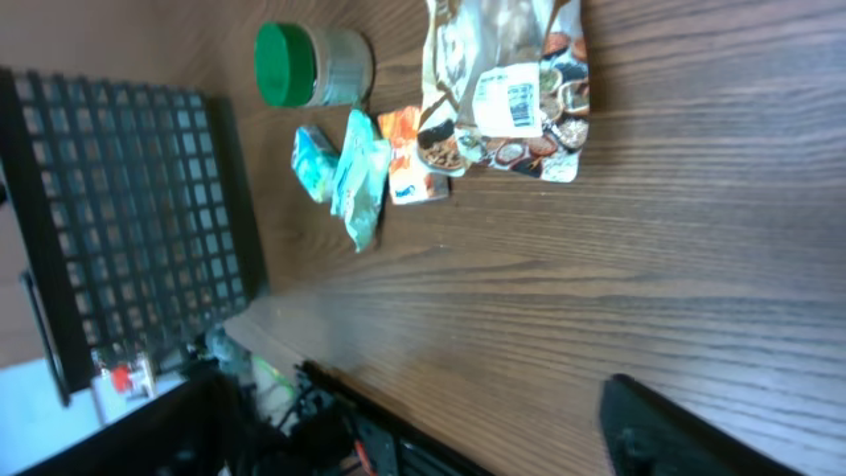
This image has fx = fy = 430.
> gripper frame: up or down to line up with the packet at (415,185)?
In the end effector's frame, the vertical direction toward the packet at (415,185) is down.
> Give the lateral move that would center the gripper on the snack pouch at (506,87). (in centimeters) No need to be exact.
For the snack pouch at (506,87): 5 cm to the right.
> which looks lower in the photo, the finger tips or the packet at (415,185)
The finger tips are lower in the photo.
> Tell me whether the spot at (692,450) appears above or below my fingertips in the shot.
The spot at (692,450) appears below the fingertips in the shot.
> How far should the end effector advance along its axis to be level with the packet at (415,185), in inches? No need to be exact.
10 in forward.
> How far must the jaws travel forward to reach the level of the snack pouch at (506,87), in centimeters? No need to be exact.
About 18 cm along the axis.
